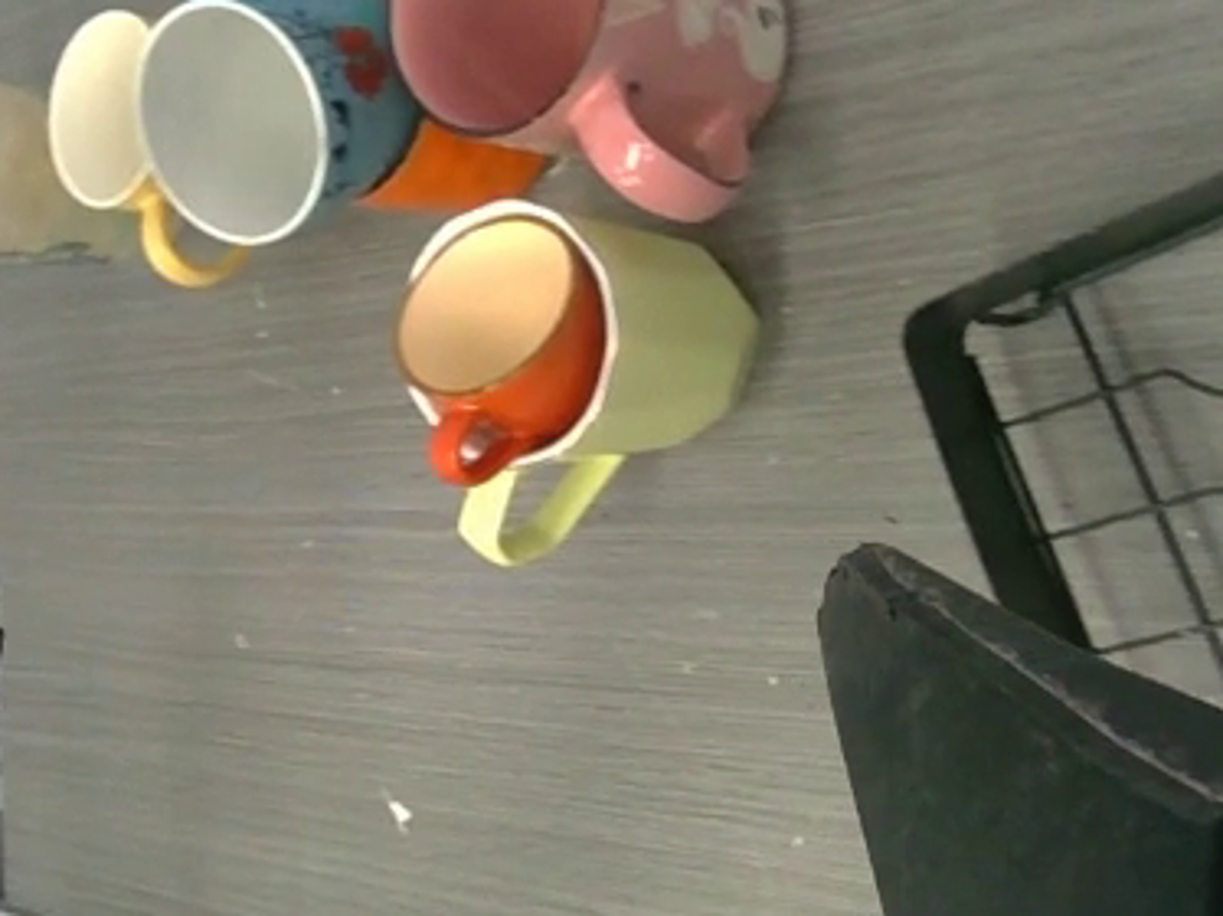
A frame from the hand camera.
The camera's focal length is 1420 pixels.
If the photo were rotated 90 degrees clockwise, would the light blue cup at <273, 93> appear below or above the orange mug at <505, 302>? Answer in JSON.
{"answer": "above"}
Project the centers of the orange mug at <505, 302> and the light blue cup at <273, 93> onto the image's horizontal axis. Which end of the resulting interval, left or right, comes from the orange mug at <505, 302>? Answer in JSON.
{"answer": "right"}
